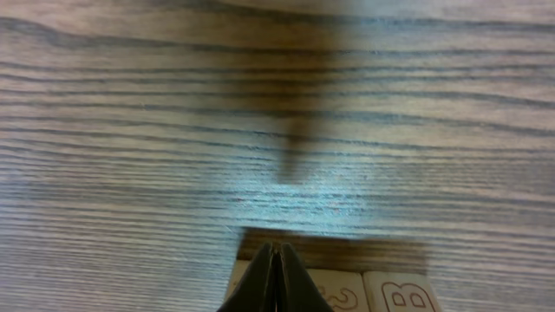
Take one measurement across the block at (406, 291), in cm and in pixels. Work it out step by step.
True size ~ 2.9 cm
Opposite edges: (366, 291), (433, 291)
Size in pixels = 433 - 366 = 67 px
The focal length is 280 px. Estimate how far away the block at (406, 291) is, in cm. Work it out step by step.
Depth = focal length * true size / size in pixels = 280 * 2.9 / 67 = 12.1 cm
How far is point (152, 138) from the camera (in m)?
0.110
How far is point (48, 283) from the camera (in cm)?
15.6
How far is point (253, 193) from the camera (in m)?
0.118
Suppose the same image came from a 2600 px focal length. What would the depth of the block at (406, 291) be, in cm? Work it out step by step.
Depth = focal length * true size / size in pixels = 2600 * 2.9 / 67 = 112.5 cm
